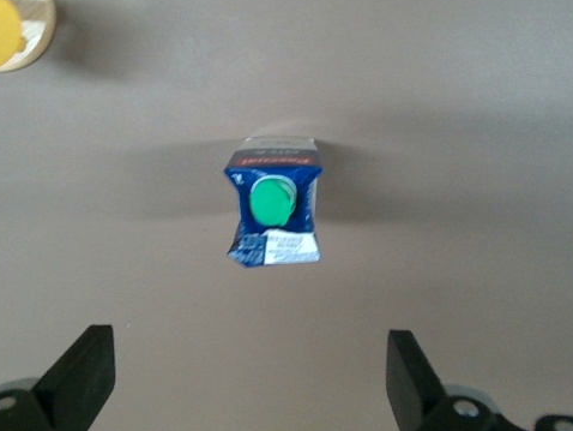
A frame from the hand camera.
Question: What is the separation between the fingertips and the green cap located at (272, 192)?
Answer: I estimate 6.4 inches.

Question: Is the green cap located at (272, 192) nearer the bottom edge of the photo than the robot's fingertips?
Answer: No.

